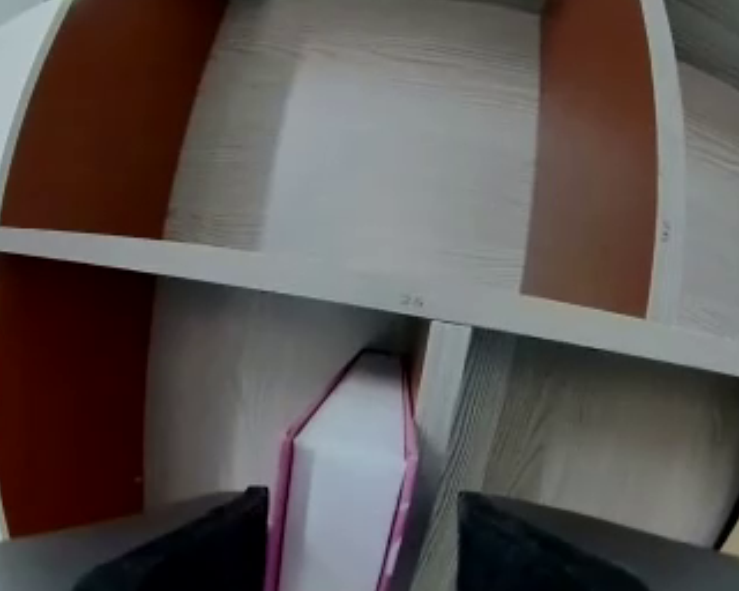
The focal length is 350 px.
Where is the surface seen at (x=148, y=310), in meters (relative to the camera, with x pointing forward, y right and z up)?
(0.247, -0.175, -0.010)

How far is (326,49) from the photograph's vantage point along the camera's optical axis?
24.0 centimetres

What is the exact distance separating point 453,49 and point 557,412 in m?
0.272

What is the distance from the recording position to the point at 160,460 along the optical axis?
0.248 metres

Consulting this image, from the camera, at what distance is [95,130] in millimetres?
174

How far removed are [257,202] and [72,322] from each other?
0.492ft

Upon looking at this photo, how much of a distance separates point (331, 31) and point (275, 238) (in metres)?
0.172

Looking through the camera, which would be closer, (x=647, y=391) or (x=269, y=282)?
(x=269, y=282)

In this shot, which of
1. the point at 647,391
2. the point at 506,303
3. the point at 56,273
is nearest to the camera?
the point at 506,303

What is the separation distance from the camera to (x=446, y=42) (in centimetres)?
23.2

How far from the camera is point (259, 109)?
0.244 meters

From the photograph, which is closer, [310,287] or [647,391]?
[310,287]

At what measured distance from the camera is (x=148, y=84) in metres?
0.205

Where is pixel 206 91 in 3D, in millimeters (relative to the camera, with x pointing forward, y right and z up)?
(249, -130, 169)

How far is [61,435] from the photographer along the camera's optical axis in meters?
0.175

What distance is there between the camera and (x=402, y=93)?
234mm

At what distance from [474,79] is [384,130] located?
3.04 inches

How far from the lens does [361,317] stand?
23.4 centimetres

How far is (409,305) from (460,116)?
183 millimetres

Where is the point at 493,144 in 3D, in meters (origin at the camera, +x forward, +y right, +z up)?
(0.227, 0.085, 0.105)

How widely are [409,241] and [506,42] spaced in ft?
0.570

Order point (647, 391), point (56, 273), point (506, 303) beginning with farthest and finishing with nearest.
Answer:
point (647, 391)
point (56, 273)
point (506, 303)

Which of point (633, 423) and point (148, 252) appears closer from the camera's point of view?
point (148, 252)
